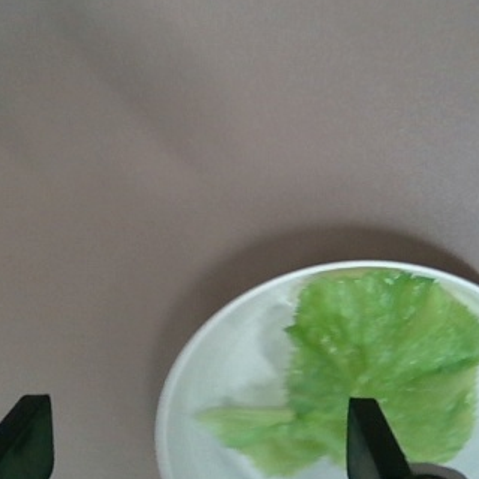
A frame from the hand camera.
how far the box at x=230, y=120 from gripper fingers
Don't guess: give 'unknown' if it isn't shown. unknown
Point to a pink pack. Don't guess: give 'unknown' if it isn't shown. unknown
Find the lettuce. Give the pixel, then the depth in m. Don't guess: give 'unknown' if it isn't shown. x=389, y=348, 0.306 metres
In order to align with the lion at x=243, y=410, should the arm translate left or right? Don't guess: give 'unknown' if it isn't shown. unknown
